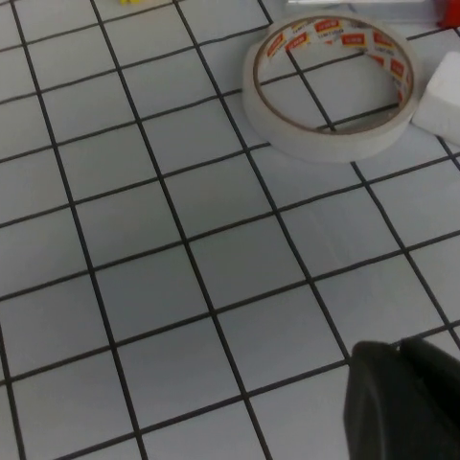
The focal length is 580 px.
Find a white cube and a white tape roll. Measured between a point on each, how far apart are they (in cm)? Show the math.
White cube: at (445, 112), depth ≈ 33.1 cm
White tape roll: at (345, 29), depth ≈ 37.4 cm
Offset in the image plane ≈ 7.6 cm
Depth offset = 37.4 − 33.1 = 4.3 cm
Total distance = √(offset in the image plane² + depth offset²) = √(7.6² + 4.3²) = 8.7 cm
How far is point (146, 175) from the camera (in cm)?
34.0
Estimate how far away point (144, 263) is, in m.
0.311
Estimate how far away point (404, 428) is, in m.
0.080
